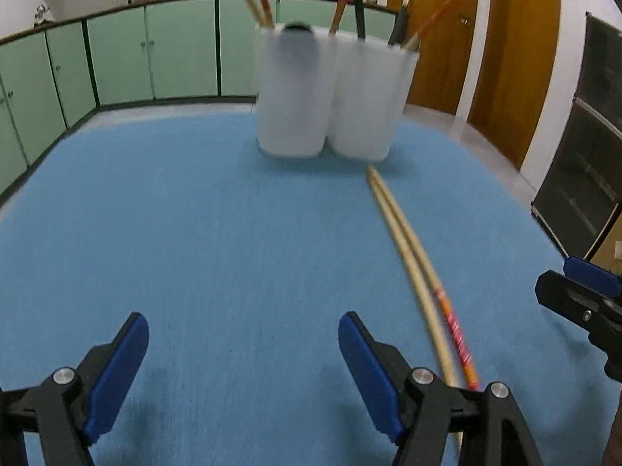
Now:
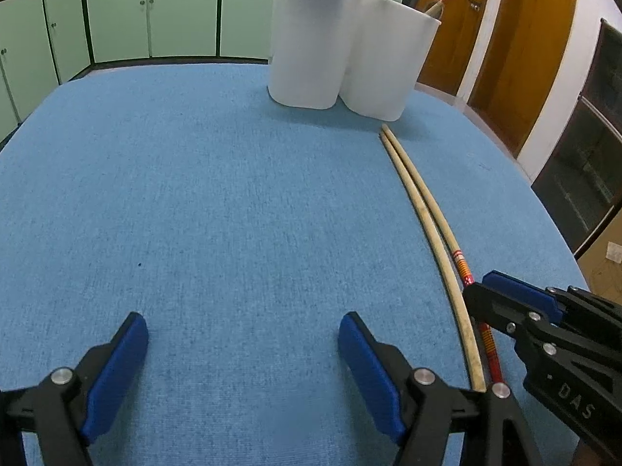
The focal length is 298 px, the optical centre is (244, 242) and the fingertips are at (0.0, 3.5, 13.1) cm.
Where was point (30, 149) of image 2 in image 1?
[39, 191]
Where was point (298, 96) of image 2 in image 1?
[285, 146]
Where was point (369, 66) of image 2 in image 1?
[352, 109]
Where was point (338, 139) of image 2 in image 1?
[324, 188]
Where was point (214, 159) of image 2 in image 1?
[207, 215]
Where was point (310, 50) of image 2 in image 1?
[293, 101]
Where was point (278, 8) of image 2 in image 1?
[260, 61]
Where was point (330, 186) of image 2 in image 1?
[317, 235]
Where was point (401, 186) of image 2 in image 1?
[385, 230]
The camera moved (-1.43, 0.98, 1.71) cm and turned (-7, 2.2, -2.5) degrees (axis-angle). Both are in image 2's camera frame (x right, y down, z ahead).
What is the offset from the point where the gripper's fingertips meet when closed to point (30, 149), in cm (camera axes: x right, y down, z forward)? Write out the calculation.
Match in image 1: (39, 191)
Lens distortion: too large to triangulate
Depth ≈ 20.1 cm
Right of the camera ≈ -18.7 cm
Down from the camera ≈ -8.1 cm
From the fingertips = (right, down, depth) - fingertips = (-18.7, -8.1, 20.1) - (0.0, 3.5, 13.1) = (-18.7, -11.6, 7.0) cm
Would the fingertips close on that exact spot? no
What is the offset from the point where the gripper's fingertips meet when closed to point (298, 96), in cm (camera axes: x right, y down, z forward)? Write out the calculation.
Match in image 1: (285, 146)
Lens distortion: too large to triangulate
Depth ≈ 24.4 cm
Right of the camera ≈ 4.9 cm
Down from the camera ≈ -13.3 cm
From the fingertips = (right, down, depth) - fingertips = (4.9, -13.3, 24.4) - (0.0, 3.5, 13.1) = (4.9, -16.8, 11.3) cm
Would the fingertips close on that exact spot? no
